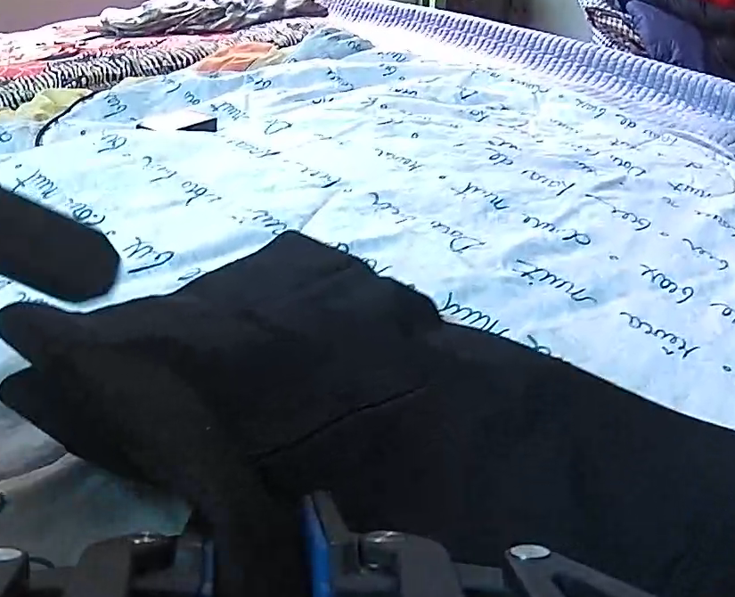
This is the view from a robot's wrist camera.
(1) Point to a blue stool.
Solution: I can't find the blue stool in this picture.
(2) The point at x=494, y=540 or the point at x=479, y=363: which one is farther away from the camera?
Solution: the point at x=479, y=363
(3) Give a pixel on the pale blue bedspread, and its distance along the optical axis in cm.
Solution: x=569, y=208, 45.6 cm
